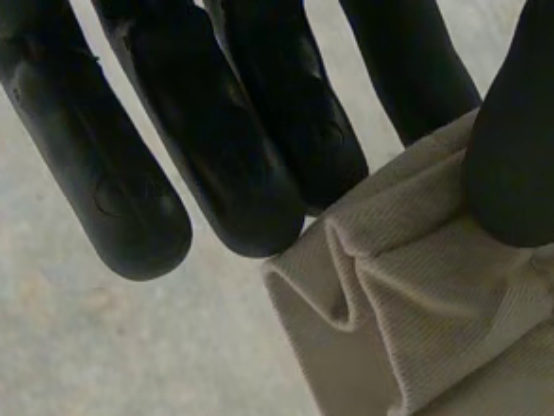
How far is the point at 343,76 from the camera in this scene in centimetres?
77.7

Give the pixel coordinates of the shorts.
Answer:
[488, 314]

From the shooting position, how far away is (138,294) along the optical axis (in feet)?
2.36

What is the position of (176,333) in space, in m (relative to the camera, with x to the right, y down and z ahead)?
(-0.096, 0.122, 0.722)

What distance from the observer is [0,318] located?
2.294 feet

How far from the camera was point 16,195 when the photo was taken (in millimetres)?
713

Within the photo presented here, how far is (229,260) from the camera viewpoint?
2.421 ft

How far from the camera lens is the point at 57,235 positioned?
0.71m

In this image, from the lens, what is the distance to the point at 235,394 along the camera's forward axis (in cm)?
72.5

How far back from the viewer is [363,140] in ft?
2.54
